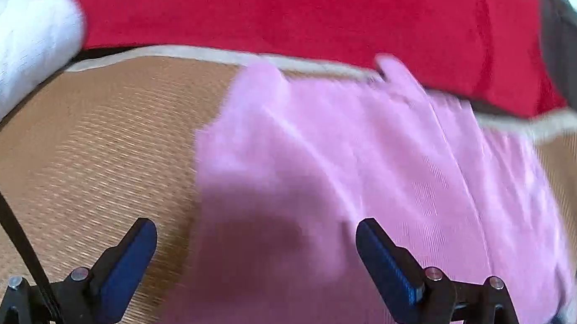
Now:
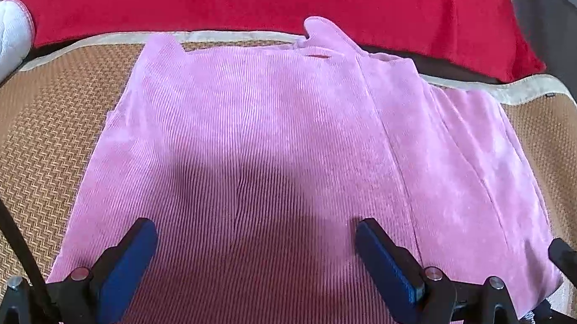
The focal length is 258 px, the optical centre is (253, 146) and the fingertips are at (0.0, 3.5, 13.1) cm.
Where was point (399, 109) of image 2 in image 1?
[470, 154]
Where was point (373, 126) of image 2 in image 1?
[453, 170]
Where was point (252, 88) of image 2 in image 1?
[351, 125]
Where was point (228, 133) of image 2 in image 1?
[333, 164]
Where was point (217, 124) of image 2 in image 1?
[322, 155]
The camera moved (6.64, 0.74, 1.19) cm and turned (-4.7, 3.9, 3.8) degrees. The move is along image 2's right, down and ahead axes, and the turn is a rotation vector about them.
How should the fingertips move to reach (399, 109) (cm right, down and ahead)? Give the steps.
Same point in image 1: (470, 154)
Lens distortion: too large to triangulate
Estimated depth ≈ 17.6 cm
Right of the camera ≈ 11.4 cm
Down from the camera ≈ -2.9 cm
From the fingertips = (right, down, depth) - fingertips = (11.4, -2.9, 17.6) - (0.0, 3.5, 13.1) = (11.4, -6.4, 4.5) cm
Between the fingers? no
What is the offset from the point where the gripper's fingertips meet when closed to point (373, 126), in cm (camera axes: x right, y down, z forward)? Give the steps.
Same point in image 1: (453, 170)
Lens distortion: too large to triangulate
Estimated depth ≈ 16.8 cm
Right of the camera ≈ 8.5 cm
Down from the camera ≈ -1.4 cm
From the fingertips = (right, down, depth) - fingertips = (8.5, -1.4, 16.8) - (0.0, 3.5, 13.1) = (8.5, -4.9, 3.7) cm
Between the fingers? no
